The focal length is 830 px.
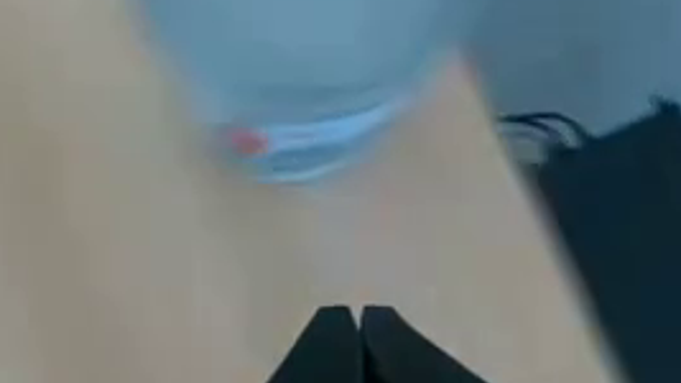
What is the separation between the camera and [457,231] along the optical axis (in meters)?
0.223

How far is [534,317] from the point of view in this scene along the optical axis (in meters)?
0.222

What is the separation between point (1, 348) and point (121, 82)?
0.076 metres

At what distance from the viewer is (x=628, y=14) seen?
130.6cm

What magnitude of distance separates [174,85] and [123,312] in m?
0.062

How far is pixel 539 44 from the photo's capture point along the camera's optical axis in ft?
4.213

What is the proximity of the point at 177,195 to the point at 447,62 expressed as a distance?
0.081m

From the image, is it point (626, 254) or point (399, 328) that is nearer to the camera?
point (399, 328)

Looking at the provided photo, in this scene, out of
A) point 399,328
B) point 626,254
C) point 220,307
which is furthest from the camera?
point 626,254

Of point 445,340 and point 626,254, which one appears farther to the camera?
point 626,254

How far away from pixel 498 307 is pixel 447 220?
26mm

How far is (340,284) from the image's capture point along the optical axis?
218mm

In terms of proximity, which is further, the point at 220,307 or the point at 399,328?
the point at 220,307

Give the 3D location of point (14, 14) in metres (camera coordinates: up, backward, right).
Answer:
(0.048, -0.217, -0.088)

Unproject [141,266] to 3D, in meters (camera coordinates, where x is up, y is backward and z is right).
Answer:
(-0.020, -0.214, -0.052)

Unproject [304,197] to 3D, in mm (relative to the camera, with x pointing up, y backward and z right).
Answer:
(-2, -220, -10)

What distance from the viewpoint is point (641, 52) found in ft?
4.263

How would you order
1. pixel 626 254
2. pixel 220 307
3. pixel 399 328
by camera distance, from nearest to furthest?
1. pixel 399 328
2. pixel 220 307
3. pixel 626 254

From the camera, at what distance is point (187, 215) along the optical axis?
0.710 feet

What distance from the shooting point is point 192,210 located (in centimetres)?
21.7

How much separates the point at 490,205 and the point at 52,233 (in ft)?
0.381

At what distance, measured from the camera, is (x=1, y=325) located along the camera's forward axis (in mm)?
208

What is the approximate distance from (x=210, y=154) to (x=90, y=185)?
0.107 feet
